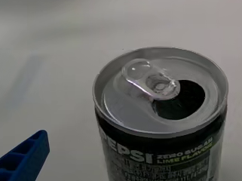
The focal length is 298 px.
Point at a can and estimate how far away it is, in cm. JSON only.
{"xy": [160, 152], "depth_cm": 9.7}
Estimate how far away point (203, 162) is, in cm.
10.7
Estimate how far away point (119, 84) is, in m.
0.116
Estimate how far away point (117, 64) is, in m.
0.126
